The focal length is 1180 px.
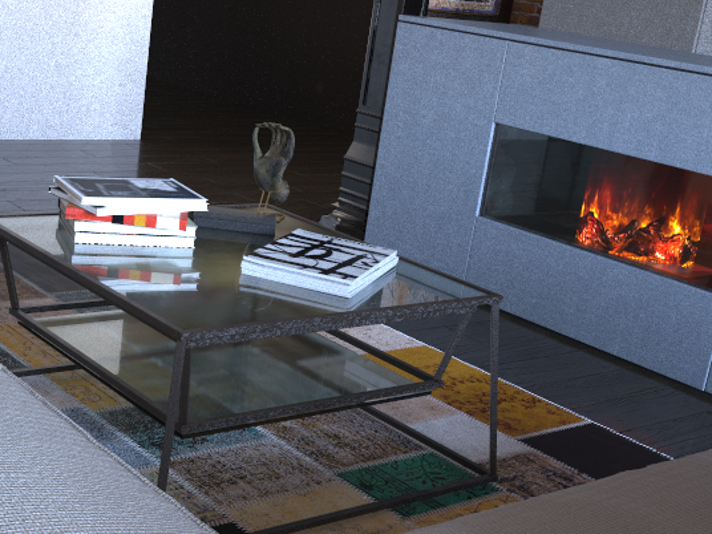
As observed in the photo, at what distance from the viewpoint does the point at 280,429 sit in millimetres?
2550

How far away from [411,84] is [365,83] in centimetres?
44

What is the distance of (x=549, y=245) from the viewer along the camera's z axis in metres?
3.59

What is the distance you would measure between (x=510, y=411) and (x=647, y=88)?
3.36 feet

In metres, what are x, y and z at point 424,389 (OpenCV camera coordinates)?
(0.13, 0.24, 2.34)

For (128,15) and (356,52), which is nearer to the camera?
(128,15)

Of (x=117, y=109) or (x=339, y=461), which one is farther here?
(x=117, y=109)

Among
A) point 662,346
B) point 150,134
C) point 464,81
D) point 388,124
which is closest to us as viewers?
point 662,346

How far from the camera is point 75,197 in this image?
228cm

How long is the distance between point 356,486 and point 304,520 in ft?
0.82

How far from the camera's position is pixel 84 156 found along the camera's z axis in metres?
5.31

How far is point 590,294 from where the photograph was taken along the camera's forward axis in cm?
349

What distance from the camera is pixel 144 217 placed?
2.28m

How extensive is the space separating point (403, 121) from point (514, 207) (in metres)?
0.54

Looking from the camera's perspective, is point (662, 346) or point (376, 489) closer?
point (376, 489)

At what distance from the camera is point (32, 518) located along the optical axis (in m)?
1.19

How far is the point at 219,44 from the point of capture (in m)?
7.91

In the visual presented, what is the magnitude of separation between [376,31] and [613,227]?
133 cm

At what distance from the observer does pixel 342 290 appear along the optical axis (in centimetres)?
218

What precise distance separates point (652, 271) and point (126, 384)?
1.77 meters

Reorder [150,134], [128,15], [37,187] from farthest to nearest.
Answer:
[150,134] > [128,15] > [37,187]

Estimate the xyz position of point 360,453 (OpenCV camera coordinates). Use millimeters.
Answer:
(9, 395, 2494)

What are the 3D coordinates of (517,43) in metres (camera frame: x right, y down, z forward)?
(0.48, -0.67, 3.63)
